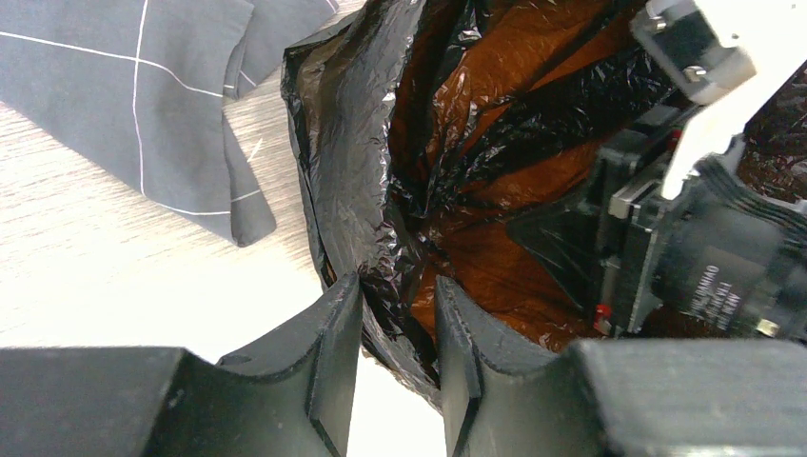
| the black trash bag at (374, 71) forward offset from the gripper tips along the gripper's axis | 3 centimeters |
